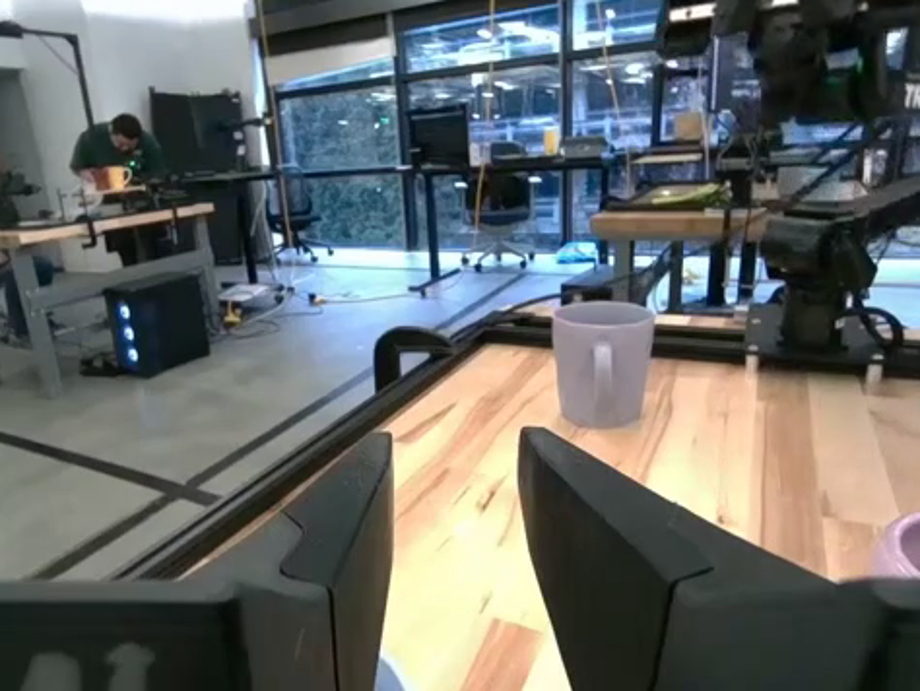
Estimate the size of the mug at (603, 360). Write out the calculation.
Real size ≈ 12.5 cm
Endpoints: (603, 301), (603, 427)
Size in pixels = 427 - 301 = 126 px
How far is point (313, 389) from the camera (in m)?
3.08
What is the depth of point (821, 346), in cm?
65.7
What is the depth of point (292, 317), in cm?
443.9
